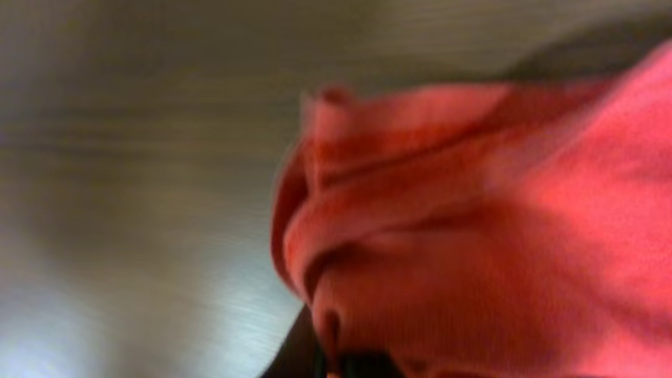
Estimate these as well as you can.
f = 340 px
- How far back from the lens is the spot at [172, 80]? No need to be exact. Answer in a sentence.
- The range from the camera to the spot at [172, 80] is 16 centimeters.
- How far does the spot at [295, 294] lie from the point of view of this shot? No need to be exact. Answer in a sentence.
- The range from the camera to the spot at [295, 294] is 14 centimeters.
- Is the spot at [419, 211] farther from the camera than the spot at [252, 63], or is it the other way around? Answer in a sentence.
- When the spot at [419, 211] and the spot at [252, 63] are compared by camera distance, the farther is the spot at [252, 63].
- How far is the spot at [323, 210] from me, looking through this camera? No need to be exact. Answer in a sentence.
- Seen from the camera, the spot at [323, 210] lies at a depth of 11 centimeters.
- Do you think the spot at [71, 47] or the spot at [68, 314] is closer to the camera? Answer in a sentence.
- Of the spot at [71, 47] and the spot at [68, 314], nearest the camera position is the spot at [71, 47].
